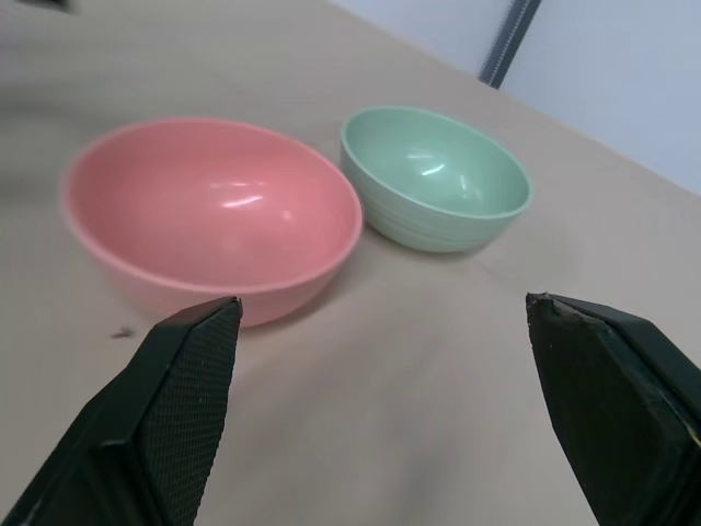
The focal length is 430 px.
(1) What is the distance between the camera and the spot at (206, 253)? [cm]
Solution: Roughly 24.4 centimetres.
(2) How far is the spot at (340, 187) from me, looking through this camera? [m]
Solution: The depth is 0.251 metres.
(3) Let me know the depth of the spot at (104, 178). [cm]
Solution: Maybe 21.3 centimetres.
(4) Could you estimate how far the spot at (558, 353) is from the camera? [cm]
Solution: Close to 8.5 centimetres.
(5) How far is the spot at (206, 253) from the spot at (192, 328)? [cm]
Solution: 17.7 centimetres or so.
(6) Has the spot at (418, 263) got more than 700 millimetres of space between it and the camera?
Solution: no
